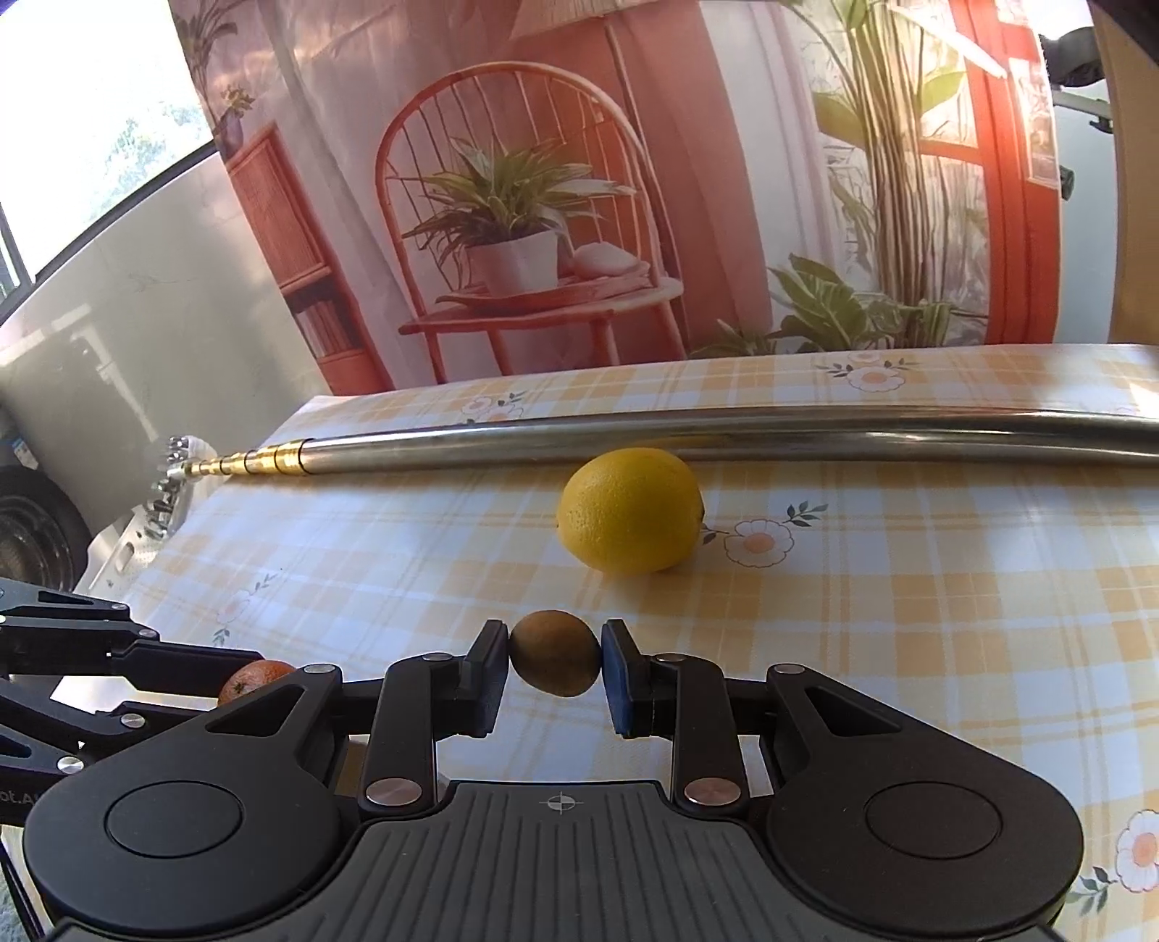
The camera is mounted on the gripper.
**Question:** From the yellow lemon at (629,514), in which camera directions and by how much does the long metal pole at (766,433) lie? Left/right, up/down, forward/back please. Answer in centimeters.
**Answer:** right: 7.5 cm / up: 3.9 cm / forward: 4.4 cm

**Question:** Is the yellow lemon less than 2 cm wide from edge to edge? Reply YES or NO.
**Answer:** NO

